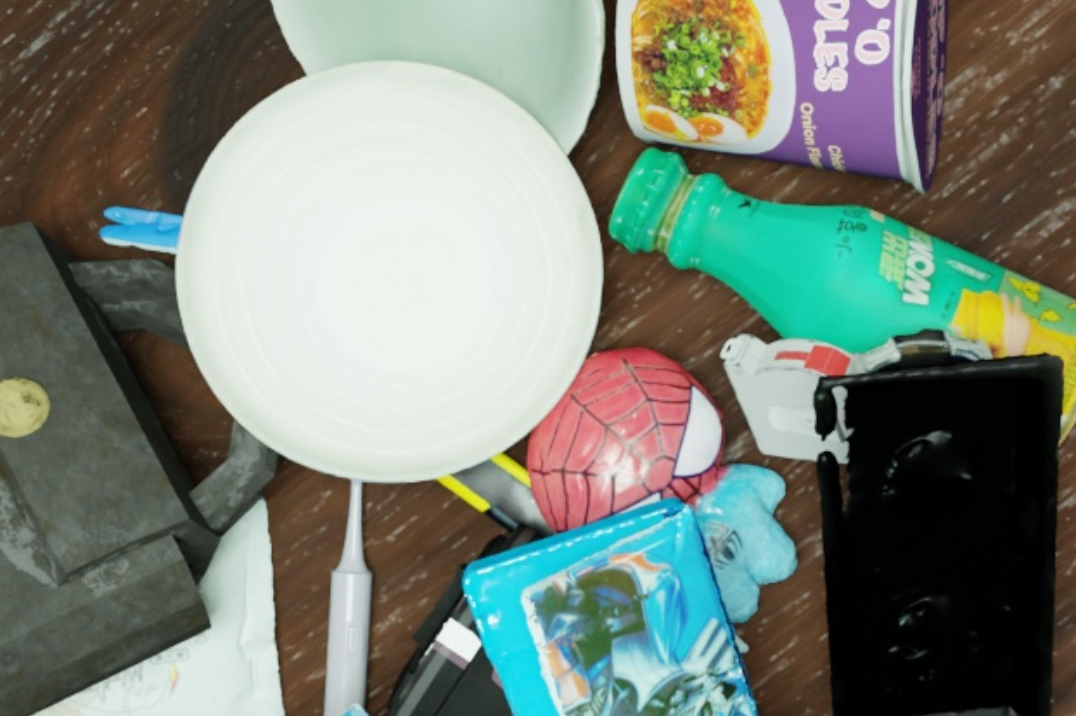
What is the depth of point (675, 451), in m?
0.652
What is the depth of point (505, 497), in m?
0.701
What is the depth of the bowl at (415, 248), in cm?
68.7
